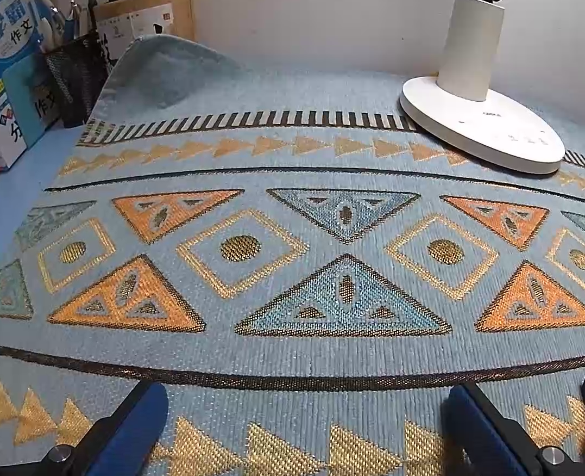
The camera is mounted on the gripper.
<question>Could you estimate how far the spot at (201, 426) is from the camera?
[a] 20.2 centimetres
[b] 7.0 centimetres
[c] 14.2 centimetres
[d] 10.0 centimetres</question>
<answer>d</answer>
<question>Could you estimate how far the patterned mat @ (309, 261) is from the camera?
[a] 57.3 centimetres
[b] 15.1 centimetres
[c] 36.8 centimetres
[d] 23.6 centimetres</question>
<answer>b</answer>
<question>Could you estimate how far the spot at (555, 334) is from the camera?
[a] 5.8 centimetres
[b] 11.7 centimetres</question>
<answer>b</answer>
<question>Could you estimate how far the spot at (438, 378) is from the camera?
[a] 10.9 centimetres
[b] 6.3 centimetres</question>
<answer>a</answer>
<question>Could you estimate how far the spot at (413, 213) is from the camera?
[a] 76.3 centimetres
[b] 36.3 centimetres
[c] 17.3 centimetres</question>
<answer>c</answer>
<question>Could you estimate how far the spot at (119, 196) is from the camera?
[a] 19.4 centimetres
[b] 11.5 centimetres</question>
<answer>a</answer>
